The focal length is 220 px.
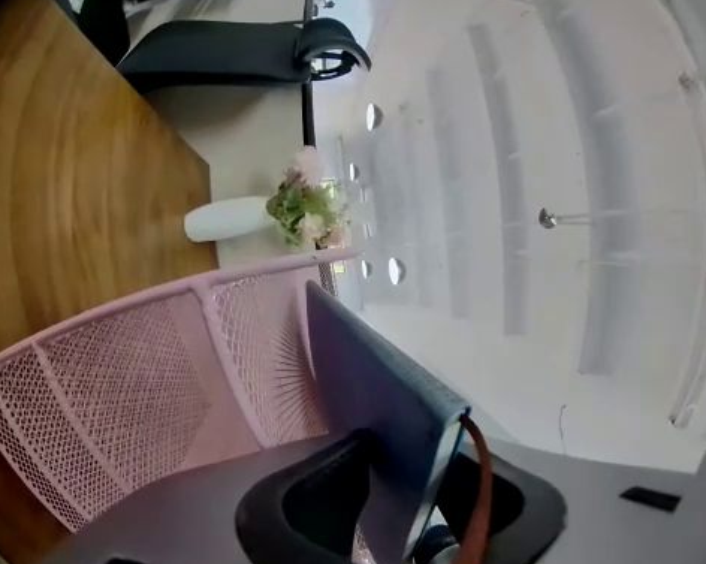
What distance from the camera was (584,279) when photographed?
1621 millimetres

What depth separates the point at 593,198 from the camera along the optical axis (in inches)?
57.90

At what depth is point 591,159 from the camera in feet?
4.649

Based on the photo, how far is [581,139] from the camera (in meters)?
1.447

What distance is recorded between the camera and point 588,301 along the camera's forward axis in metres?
1.586

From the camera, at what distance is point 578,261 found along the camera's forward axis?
1.704m

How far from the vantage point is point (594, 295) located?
1.541 m
